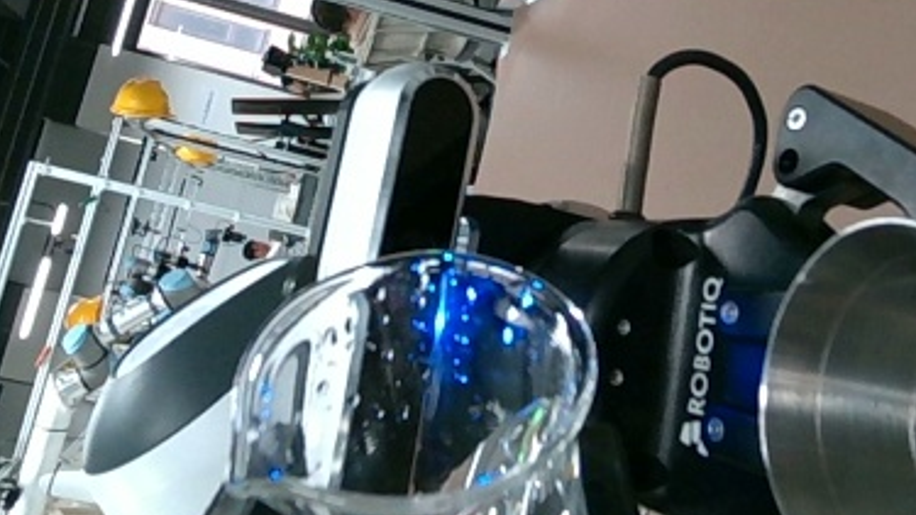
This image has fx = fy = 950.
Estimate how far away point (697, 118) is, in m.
0.703
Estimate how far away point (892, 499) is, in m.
0.162
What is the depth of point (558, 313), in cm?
15.2
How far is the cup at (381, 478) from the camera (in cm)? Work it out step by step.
True size: about 5.2 cm
Opposite edges: (233, 475), (577, 483)
Size in the image = sqrt((577 - 233)^2 + (483 - 475)^2) = 344 px
Distance = focal length * true size / size in the image = 950 * 5.2 / 344 = 14.4 cm
